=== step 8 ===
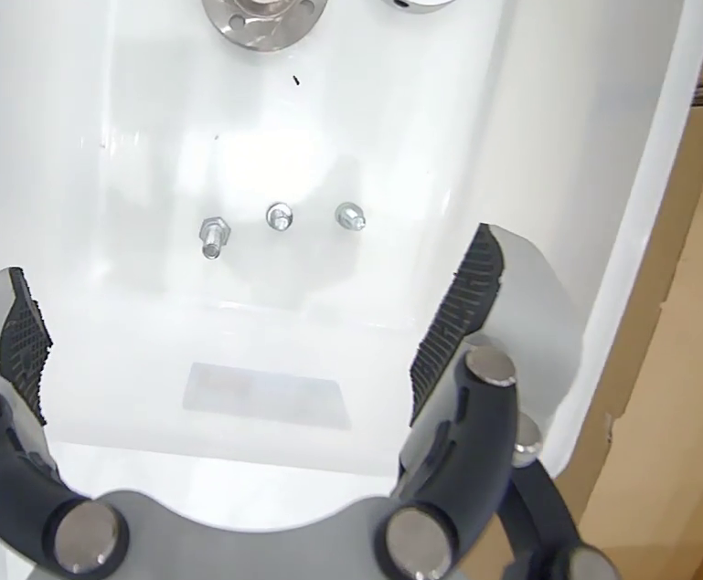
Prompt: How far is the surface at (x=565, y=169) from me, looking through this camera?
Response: 23.4 centimetres

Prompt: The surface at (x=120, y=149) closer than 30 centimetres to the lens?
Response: Yep

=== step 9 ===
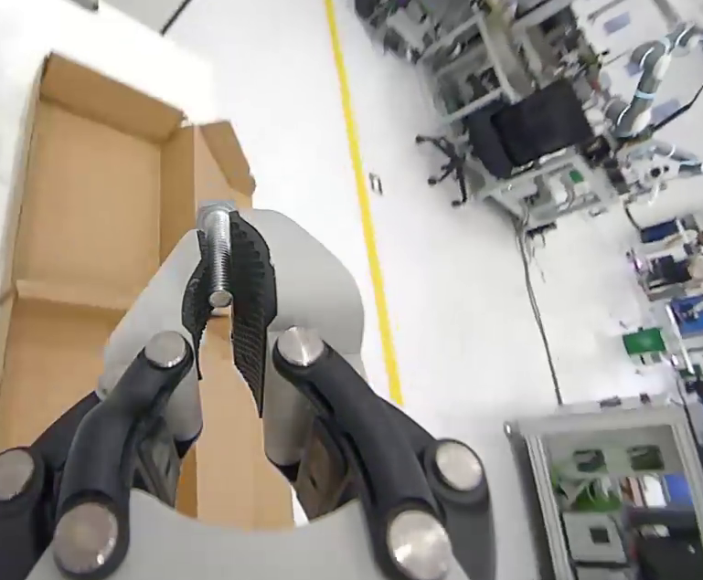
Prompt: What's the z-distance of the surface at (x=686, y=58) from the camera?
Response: 357.8 centimetres

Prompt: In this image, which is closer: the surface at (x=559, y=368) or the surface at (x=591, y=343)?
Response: The surface at (x=559, y=368)

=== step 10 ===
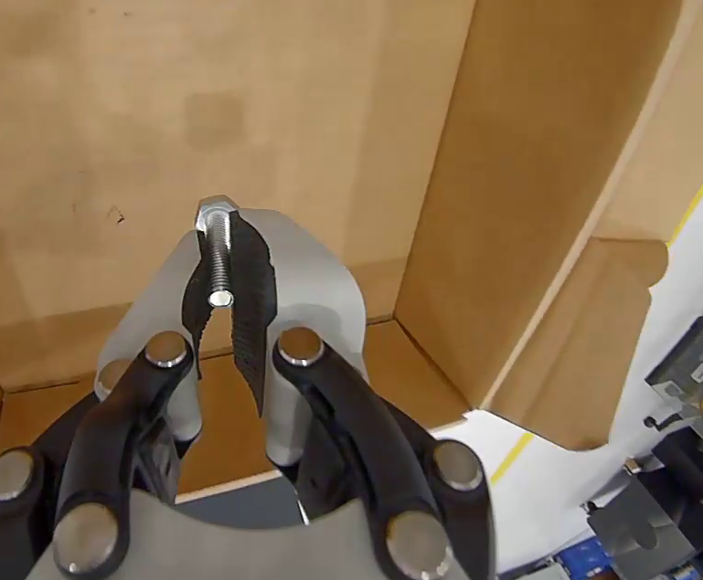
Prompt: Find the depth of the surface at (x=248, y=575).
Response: 5.7 centimetres

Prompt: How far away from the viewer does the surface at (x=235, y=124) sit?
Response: 14.8 centimetres

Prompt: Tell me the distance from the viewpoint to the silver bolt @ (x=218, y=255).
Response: 12.0 centimetres

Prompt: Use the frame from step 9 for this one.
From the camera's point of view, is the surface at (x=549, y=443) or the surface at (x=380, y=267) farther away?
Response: The surface at (x=549, y=443)

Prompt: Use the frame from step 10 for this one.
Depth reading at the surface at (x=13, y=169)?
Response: 12.3 centimetres

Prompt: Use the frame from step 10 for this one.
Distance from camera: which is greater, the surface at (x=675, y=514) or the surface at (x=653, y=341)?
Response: The surface at (x=675, y=514)

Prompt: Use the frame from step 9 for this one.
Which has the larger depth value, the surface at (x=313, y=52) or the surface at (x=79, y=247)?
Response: The surface at (x=313, y=52)

